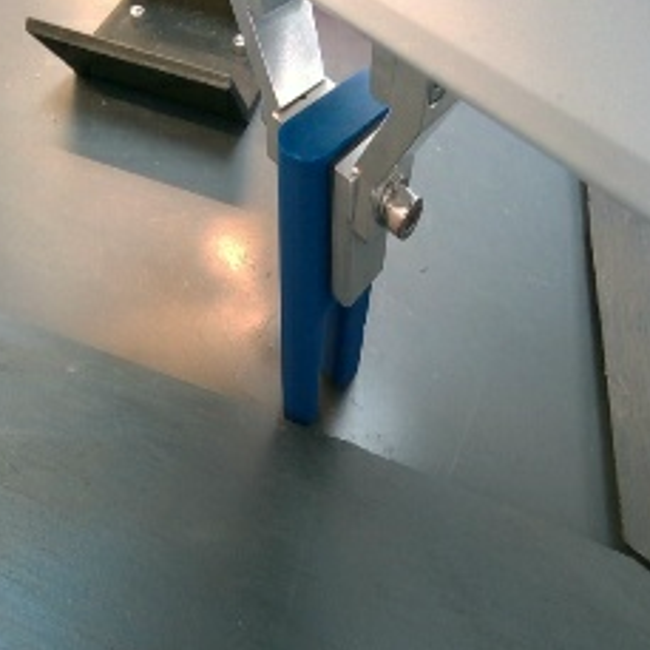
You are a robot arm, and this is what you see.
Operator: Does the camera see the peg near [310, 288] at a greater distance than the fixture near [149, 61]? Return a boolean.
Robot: False
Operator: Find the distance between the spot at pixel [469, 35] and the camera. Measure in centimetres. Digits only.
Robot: 6.9
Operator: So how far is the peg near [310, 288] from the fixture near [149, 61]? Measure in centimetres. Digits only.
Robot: 16.1
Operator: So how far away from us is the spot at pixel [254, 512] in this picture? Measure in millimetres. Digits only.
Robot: 116
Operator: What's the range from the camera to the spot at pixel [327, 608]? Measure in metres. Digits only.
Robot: 0.095
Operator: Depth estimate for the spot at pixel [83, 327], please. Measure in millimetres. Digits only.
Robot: 197
